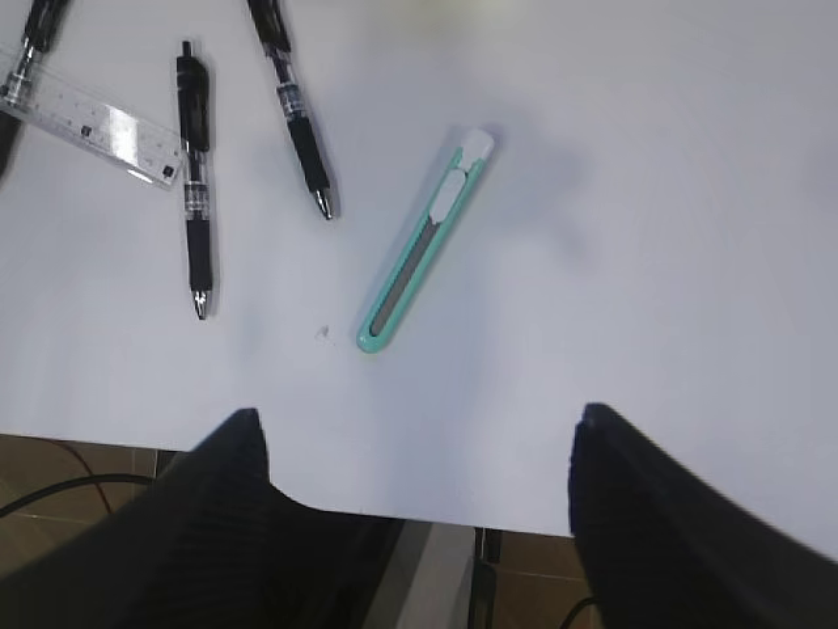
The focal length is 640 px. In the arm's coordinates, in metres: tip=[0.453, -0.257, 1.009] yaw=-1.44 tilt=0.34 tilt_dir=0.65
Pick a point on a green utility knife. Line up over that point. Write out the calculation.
Green utility knife: pixel (466, 164)
Going straight down, the gripper lands at: (479, 283)
Gap right in the image ≈ -0.007 m
Gap up in the image ≈ 0.060 m
Image right, in the arm's axes = (cos(yaw), sin(yaw)) = (cos(-1.44), sin(-1.44)) = (0.130, -0.991)
Image up, in the arm's axes = (-sin(yaw), cos(yaw)) = (0.991, 0.130)
Move = gap right × image right + gap up × image up = -0.007 × (0.130, -0.991) + 0.060 × (0.991, 0.130) = (0.059, 0.015) m
New position = tip + move = (0.453, -0.257) + (0.059, 0.015) = (0.512, -0.242) m
Distance to move = √(0.059² + 0.015²) = 0.061 m
Already lined up (within 0.02 m)? 0.061 ≥ 0.02, so no
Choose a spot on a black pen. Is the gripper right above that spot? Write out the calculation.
Black pen: pixel (33, 38)
Going straight down, the gripper lands at: (479, 283)
Gap right in the image ≈ -0.248 m
Gap up in the image ≈ 0.131 m
Image right, in the arm's axes = (cos(yaw), sin(yaw)) = (cos(-1.44), sin(-1.44)) = (0.130, -0.991)
Image up, in the arm's axes = (-sin(yaw), cos(yaw)) = (0.991, 0.130)
Move = gap right × image right + gap up × image up = -0.248 × (0.130, -0.991) + 0.131 × (0.991, 0.130) = (0.098, 0.263) m
New position = tip + move = (0.453, -0.257) + (0.098, 0.263) = (0.551, 0.006) m
Distance to move = √(0.098² + 0.263²) = 0.281 m
Lined up (within 0.02 m)? 0.281 ≥ 0.02, so no
